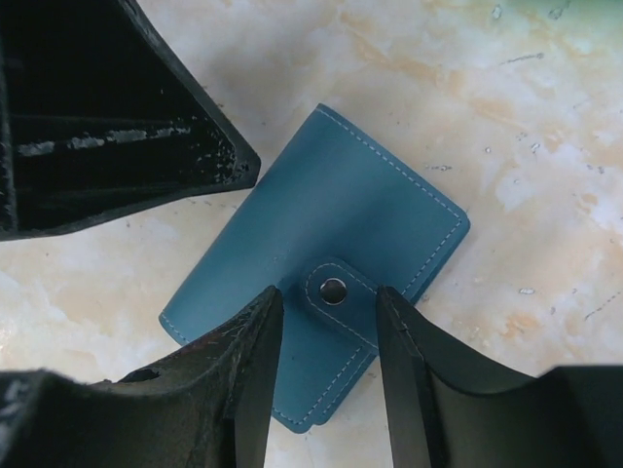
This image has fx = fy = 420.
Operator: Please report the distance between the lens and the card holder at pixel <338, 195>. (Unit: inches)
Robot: 6.2in
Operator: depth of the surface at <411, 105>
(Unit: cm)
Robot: 17.2cm
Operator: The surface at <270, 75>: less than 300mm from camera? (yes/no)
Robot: yes
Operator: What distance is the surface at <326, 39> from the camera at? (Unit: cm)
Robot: 17.6cm
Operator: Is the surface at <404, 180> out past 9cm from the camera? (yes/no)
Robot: yes
